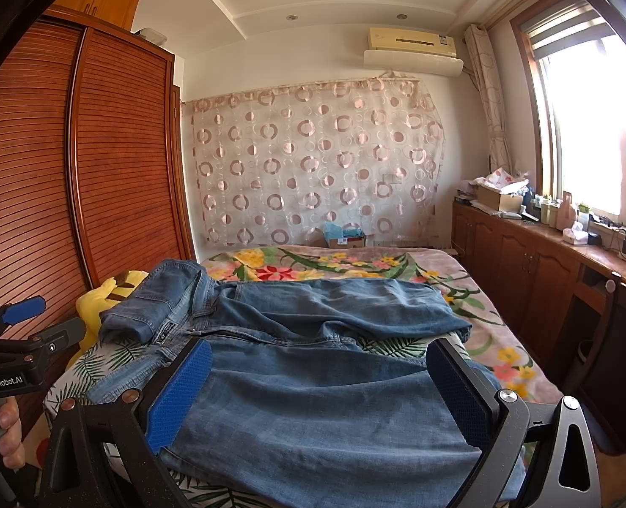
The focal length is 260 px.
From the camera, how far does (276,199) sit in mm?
2276

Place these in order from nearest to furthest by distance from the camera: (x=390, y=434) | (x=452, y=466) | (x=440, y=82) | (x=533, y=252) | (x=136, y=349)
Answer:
(x=452, y=466)
(x=390, y=434)
(x=136, y=349)
(x=533, y=252)
(x=440, y=82)

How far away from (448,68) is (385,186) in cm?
130.0

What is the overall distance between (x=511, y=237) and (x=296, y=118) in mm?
1875

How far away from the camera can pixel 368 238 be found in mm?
2252

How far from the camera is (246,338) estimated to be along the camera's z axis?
0.295m

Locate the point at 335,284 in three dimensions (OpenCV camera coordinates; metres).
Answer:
(0.034, 0.046, 0.412)

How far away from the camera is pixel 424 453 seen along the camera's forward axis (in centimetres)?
13.4

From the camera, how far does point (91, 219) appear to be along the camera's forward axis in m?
0.777

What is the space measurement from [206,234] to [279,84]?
1533mm

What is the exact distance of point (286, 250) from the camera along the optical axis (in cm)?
155.3

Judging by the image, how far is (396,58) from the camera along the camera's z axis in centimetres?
177.0

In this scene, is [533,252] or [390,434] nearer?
[390,434]

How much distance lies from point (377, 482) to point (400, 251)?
4.864 ft

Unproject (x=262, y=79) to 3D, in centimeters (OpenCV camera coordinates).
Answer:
(-45.1, -159.3, 206.5)

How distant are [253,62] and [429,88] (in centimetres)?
159.9

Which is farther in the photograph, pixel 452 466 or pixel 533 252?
pixel 533 252

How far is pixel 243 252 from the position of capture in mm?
1489

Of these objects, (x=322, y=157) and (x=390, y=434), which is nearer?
(x=390, y=434)

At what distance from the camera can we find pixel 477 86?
6.007 ft

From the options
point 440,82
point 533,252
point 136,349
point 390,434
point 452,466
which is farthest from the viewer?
point 440,82

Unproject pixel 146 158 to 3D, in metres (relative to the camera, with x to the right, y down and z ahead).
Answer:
(-0.836, -0.496, 1.129)

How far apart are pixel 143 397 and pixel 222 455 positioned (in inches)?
4.56
